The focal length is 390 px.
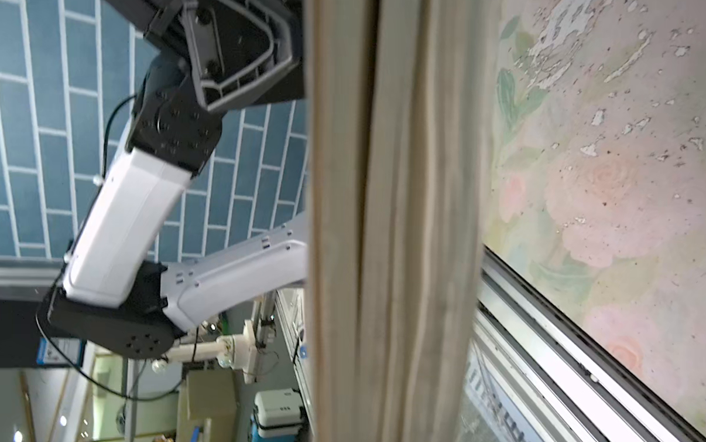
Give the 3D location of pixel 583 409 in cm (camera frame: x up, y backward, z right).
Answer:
(-14.6, -31.3, 19.0)

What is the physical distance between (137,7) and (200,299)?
0.864 ft

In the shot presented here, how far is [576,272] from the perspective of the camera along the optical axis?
333 millimetres

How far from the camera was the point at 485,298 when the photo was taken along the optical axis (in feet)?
1.38

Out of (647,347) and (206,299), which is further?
(206,299)

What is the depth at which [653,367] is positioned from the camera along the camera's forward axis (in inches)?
10.72

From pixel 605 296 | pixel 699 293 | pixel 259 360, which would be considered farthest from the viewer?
pixel 259 360

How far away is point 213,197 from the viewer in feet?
2.37

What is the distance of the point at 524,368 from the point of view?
1.208ft

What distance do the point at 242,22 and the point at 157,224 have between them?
20.9 cm

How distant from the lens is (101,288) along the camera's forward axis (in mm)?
374

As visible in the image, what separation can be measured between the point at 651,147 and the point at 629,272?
87mm

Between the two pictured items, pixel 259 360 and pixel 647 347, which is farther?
pixel 259 360

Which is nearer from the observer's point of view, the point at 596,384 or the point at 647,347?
the point at 647,347

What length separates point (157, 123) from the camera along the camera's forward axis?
0.29 m

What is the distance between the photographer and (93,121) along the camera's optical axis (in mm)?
613

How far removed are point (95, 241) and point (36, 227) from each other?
1.355 feet

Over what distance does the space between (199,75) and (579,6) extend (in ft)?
1.09

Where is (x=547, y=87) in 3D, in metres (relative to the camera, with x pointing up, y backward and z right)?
(0.115, -0.380, 0.182)

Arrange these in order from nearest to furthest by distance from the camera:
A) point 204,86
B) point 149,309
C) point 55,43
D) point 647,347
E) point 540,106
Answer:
point 204,86 → point 647,347 → point 540,106 → point 149,309 → point 55,43

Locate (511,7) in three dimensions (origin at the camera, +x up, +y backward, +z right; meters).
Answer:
(0.205, -0.430, 0.166)

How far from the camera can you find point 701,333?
0.25m

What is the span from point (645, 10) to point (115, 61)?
63.1 centimetres
